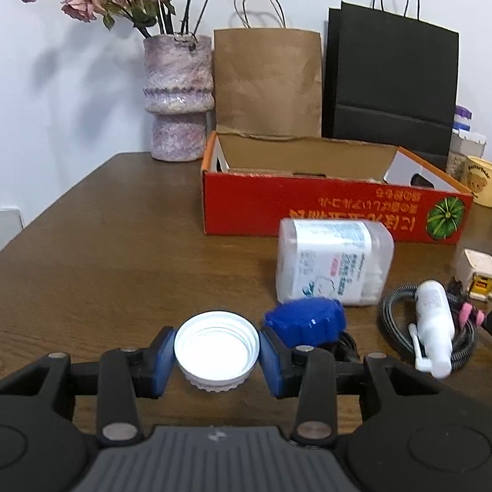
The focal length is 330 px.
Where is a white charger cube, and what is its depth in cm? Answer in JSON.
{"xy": [479, 274], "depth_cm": 24.6}
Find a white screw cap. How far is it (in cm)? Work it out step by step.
Location: (217, 347)
Edge pixels: (216, 311), (216, 392)
Size in pixels = 392 - 311 = 81 px
Actual size ≈ 3.4 cm
Depth = focal length * actual size / size in pixels = 330 * 3.4 / 81 = 13.9 cm
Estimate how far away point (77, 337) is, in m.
0.23
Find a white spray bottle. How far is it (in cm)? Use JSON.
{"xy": [433, 324], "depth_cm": 19.4}
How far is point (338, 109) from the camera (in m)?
0.53
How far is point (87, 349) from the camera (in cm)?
21.7
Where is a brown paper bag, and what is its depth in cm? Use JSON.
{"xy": [267, 81], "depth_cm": 56.4}
